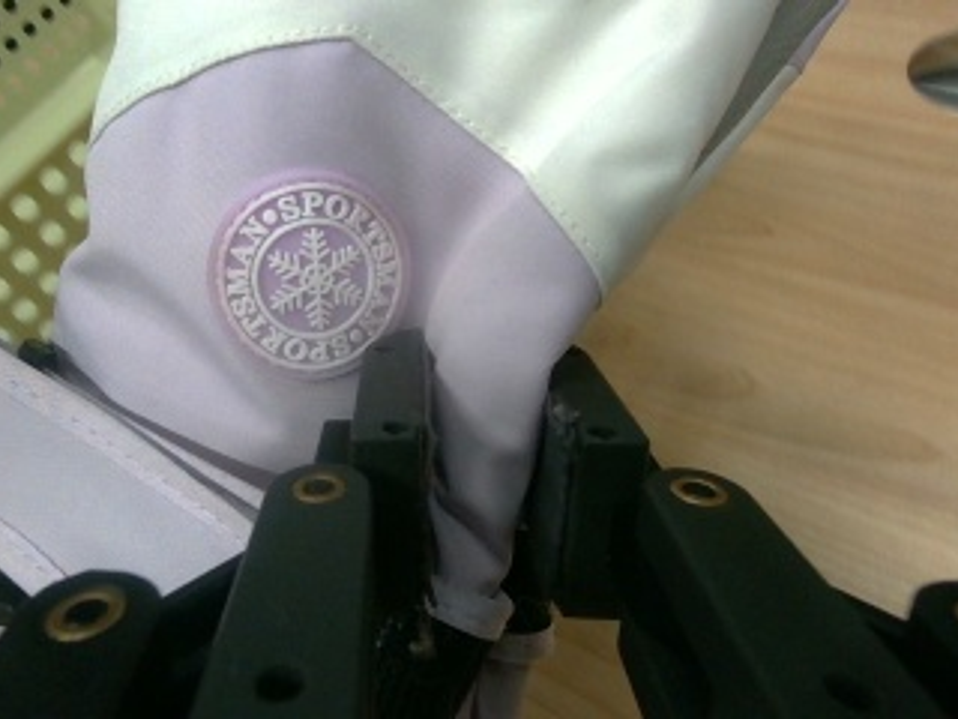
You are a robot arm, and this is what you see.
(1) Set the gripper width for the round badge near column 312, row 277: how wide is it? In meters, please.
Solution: 0.027 m.
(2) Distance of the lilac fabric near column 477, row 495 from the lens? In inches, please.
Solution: 3.5 in.
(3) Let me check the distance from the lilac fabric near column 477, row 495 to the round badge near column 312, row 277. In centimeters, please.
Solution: 3.8 cm.
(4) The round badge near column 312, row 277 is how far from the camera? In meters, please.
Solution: 0.091 m.
